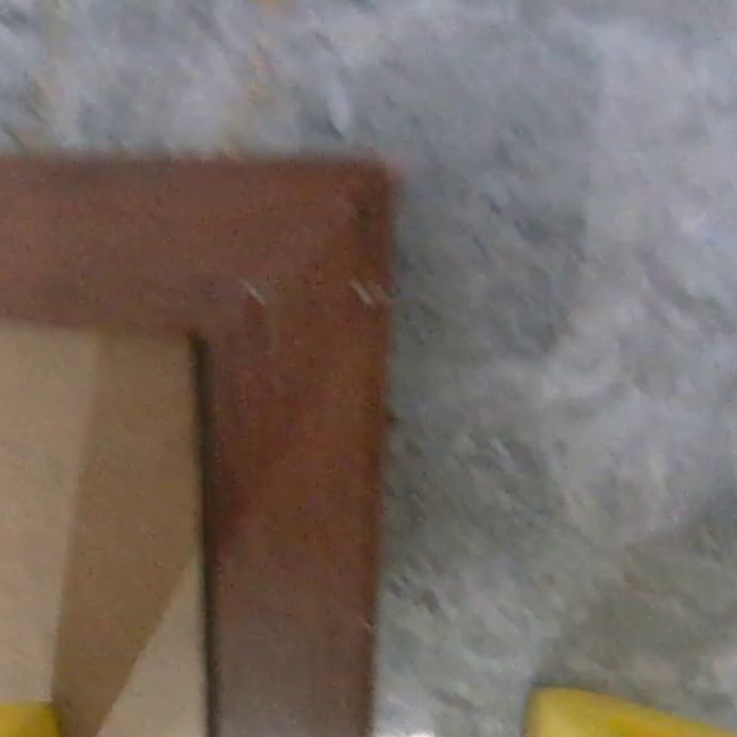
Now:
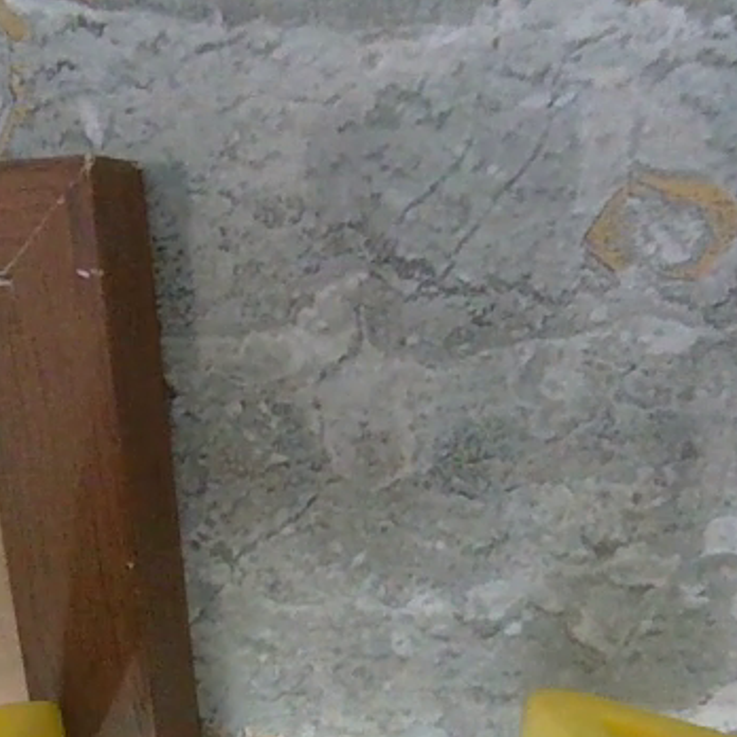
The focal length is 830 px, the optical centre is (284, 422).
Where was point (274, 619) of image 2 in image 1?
[474, 675]
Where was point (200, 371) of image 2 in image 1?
[428, 399]
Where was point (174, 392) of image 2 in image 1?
[395, 420]
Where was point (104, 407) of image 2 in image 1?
[355, 444]
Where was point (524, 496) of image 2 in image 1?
out of view
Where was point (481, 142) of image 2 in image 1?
out of view
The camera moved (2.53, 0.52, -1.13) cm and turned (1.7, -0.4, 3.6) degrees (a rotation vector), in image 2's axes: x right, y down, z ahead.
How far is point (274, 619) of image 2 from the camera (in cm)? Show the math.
Match in image 1: (474, 675)
Lens distortion: small
Corrected for the turn = (474, 675) rotated by (-1.7, 0.4, -3.6) degrees = (498, 690)
Shift in x = 498 - 274 = 224 px
Pixels from centre = 498 - 284 = 214 px
Depth = (focal length * move right - pixels from centre * move ahead) / shift = (830 * 2.53 - 214 * (-1.13)) / 224 = (2099.9 - (-241.82)) / 224 = 2341.72 / 224 = 10.5 cm
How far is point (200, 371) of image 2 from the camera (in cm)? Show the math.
Match in image 1: (428, 399)
Lens distortion: small
Corrected for the turn = (428, 399) rotated by (-1.7, 0.4, -3.6) degrees = (433, 414)
Shift in x = 433 - 200 = 233 px
Pixels from centre = 433 - 284 = 149 px
Depth = (focal length * move right - pixels from centre * move ahead) / shift = (830 * 2.53 - 149 * (-1.13)) / 233 = (2099.9 - (-168.37)) / 233 = 2268.27 / 233 = 9.7 cm
